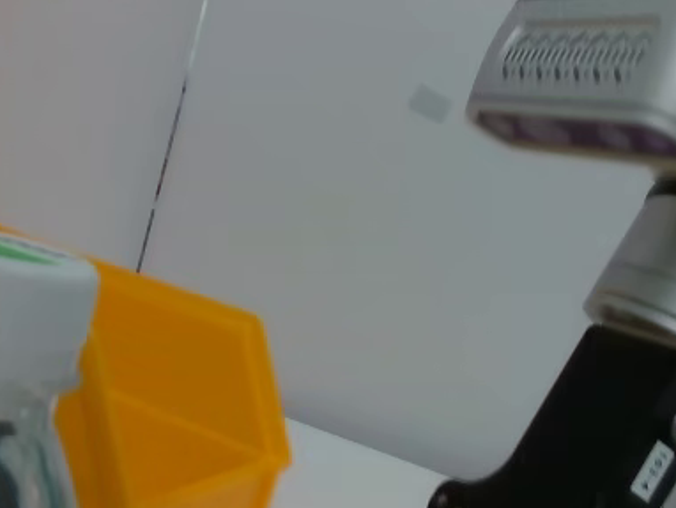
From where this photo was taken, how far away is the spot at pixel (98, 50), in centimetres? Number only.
70.0

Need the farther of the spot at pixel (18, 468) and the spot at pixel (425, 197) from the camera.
spot at pixel (425, 197)

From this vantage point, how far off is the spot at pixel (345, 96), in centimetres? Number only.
82.2

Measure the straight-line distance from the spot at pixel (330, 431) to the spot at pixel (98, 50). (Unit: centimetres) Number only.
34.1

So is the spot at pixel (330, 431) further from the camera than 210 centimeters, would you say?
no

